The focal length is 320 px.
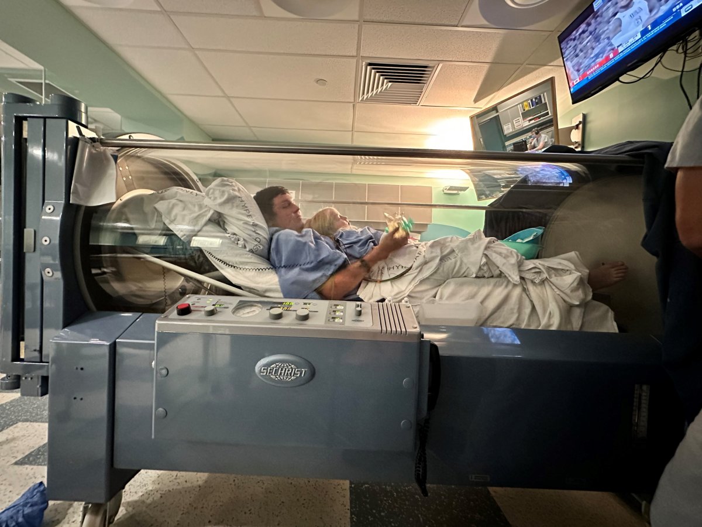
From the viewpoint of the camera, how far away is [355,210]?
1.17 meters

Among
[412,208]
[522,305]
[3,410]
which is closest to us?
[522,305]

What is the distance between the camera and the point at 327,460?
0.84 meters

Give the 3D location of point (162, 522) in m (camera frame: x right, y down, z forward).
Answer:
(-0.60, 0.82, 1.02)

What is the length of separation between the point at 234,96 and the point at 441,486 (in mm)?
3833

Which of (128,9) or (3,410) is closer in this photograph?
(3,410)

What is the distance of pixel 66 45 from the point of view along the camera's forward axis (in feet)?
8.15

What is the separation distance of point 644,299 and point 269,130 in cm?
436

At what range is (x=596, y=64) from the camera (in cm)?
185

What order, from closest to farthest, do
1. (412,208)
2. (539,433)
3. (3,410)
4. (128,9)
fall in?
1. (539,433)
2. (412,208)
3. (3,410)
4. (128,9)

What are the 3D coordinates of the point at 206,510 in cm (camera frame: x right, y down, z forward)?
(-48, 82, 107)

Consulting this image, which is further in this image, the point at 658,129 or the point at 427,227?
the point at 658,129

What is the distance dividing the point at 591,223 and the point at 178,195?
1478 mm

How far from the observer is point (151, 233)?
3.46 feet

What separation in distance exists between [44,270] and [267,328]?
703 mm

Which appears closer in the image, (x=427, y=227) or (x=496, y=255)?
(x=496, y=255)

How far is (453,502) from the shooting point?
1.17 metres

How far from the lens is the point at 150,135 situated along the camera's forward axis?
149cm

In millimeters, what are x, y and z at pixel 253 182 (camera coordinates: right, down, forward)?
(-351, -292, 1151)

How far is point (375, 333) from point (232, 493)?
0.91m

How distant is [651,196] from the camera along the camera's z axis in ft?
2.90

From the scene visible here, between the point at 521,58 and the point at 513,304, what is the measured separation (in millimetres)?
2551

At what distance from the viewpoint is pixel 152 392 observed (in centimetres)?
87
